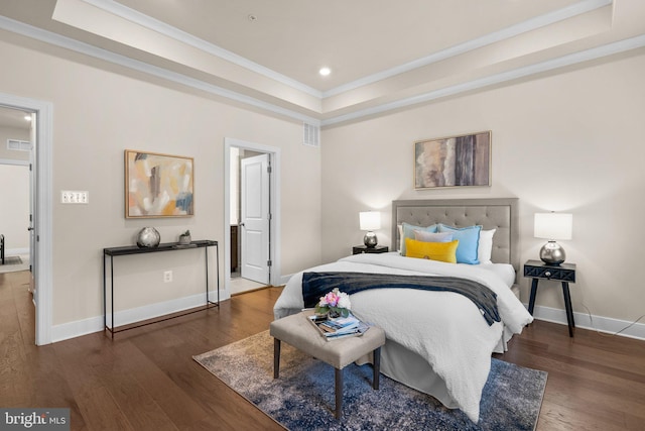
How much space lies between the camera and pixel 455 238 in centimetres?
348

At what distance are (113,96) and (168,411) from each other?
2905 mm

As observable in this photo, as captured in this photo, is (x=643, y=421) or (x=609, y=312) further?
(x=609, y=312)

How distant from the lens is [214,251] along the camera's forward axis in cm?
407

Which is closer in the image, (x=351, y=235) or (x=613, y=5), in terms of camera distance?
(x=613, y=5)

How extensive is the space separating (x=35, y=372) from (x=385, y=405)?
2.49 m

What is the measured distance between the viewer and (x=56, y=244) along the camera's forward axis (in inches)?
114

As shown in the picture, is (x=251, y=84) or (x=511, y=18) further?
(x=251, y=84)

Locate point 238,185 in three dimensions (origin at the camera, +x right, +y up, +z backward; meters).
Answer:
(-1.54, 0.55, -5.92)

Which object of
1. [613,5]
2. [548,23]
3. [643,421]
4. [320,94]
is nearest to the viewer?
[643,421]

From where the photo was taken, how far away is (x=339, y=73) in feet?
13.7

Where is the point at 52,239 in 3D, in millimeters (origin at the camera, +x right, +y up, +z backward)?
(-2401, -215, -2873)

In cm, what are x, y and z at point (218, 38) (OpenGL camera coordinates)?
(-109, 185, -338)

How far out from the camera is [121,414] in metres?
1.90

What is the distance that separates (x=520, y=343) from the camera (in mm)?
2865

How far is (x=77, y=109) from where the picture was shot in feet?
9.79

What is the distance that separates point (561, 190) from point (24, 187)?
34.6ft

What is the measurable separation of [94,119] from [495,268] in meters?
4.16

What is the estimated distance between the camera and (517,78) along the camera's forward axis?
11.6 feet

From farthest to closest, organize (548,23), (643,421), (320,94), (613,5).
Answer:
(320,94) → (548,23) → (613,5) → (643,421)

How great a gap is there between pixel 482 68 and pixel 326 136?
8.59 feet

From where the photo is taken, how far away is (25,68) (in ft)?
8.91

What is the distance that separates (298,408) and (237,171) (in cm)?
470
